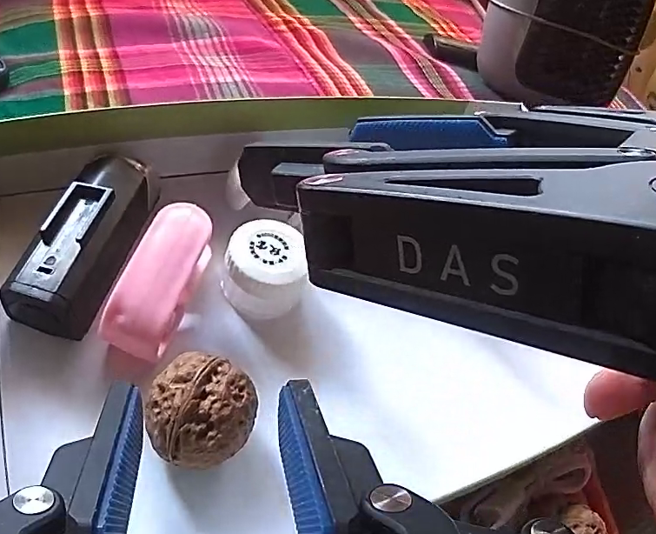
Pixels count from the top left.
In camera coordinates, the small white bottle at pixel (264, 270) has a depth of 0.16m.
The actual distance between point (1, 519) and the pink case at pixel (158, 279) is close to 0.09m.
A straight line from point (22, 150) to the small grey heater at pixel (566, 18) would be 0.30m long.
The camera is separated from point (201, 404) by 0.12m.
